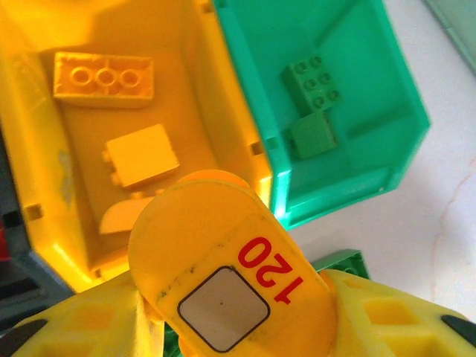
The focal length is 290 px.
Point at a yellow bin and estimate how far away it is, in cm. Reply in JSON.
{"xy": [78, 144], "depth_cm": 21.1}
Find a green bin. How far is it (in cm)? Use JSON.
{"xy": [341, 152], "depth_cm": 26.4}
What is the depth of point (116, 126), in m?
0.219
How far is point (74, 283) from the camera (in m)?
0.158
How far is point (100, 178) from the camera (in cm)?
21.2
